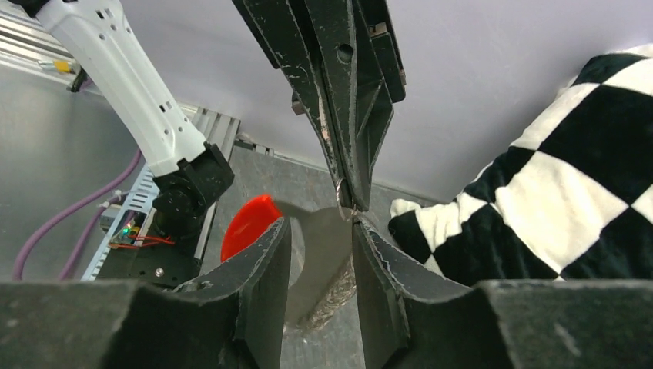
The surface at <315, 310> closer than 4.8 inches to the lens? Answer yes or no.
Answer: no
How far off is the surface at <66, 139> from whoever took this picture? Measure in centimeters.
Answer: 52.4 centimeters
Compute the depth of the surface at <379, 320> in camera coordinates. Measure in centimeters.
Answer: 7.9 centimeters
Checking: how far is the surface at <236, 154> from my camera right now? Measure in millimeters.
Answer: 664 millimeters
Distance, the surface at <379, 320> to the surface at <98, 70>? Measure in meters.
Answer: 0.389 meters
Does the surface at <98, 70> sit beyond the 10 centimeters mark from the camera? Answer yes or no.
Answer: yes
